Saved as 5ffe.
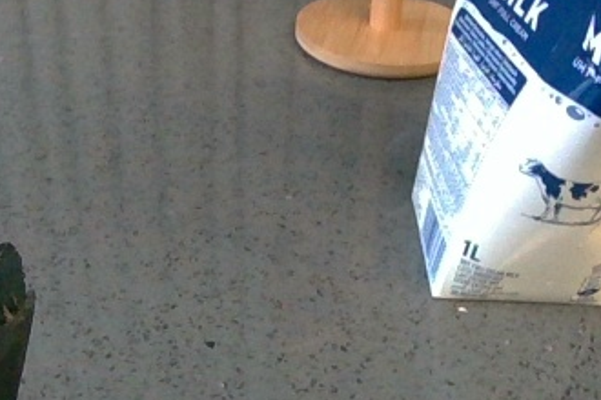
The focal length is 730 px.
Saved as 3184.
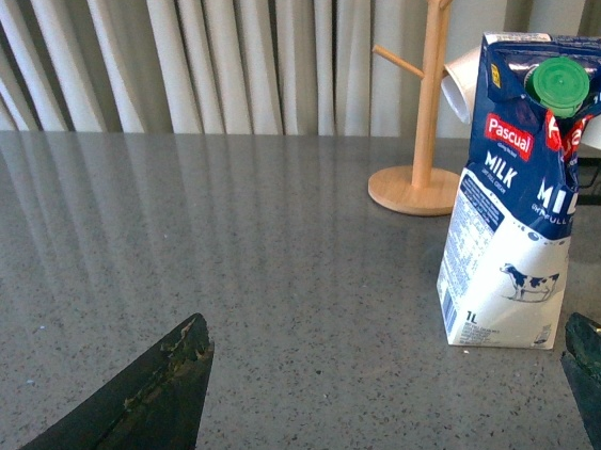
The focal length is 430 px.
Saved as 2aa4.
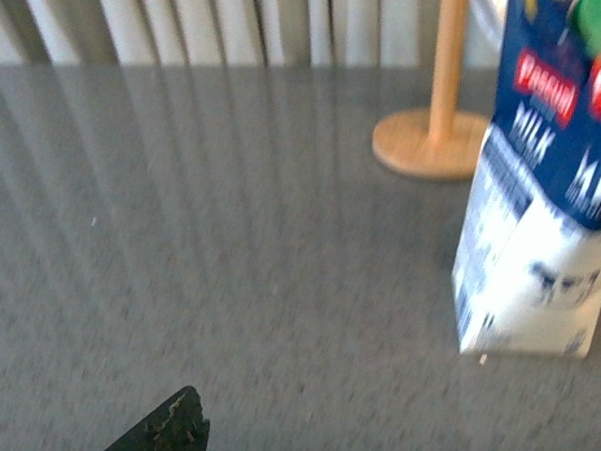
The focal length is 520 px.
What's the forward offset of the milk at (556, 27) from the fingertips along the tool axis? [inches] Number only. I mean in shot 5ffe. 5.6
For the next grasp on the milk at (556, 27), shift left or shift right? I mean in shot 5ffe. right
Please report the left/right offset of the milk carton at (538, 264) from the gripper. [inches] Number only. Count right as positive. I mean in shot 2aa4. 2.8
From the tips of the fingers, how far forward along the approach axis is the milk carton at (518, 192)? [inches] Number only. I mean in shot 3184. 5.7
